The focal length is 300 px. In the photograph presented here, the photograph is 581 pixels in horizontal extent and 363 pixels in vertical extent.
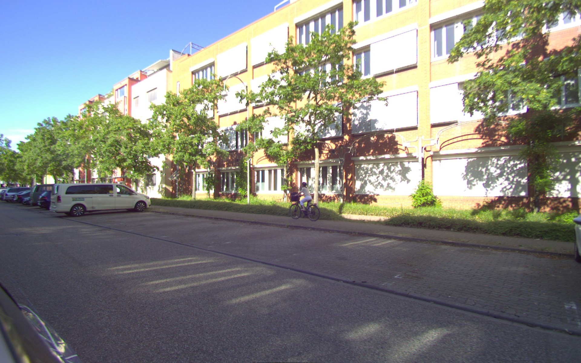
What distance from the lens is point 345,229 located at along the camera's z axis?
1071cm

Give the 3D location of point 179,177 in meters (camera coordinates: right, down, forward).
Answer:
(-11.43, -0.30, 32.42)

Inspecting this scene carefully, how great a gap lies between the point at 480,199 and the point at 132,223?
647 inches

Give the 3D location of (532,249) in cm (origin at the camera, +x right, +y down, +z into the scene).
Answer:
(574, 155, 703)

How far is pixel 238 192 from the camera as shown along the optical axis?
24243mm

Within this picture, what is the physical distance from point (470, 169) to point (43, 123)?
57934 millimetres

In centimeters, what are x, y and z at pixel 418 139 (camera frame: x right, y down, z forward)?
(716, -214, 1638)

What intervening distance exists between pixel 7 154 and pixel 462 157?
75162 mm

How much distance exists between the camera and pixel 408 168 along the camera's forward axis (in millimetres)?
17019

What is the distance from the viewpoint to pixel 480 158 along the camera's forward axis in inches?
581

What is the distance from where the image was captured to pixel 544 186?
1214 cm

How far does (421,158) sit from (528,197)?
4.72m

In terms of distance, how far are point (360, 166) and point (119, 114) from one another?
96.2ft

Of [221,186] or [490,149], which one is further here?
[221,186]

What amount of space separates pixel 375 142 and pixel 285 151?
22.2 ft

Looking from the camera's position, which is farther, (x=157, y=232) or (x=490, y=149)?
(x=490, y=149)

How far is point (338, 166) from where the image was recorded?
787 inches

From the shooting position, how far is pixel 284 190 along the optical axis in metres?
21.2

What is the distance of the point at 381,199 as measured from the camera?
17.7 meters

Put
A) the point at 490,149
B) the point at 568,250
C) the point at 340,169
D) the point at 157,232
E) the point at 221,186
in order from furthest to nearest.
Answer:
the point at 221,186
the point at 340,169
the point at 490,149
the point at 157,232
the point at 568,250

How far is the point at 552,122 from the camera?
1213 centimetres

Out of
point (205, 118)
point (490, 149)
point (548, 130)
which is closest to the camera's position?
point (548, 130)

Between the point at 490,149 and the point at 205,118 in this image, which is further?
the point at 205,118
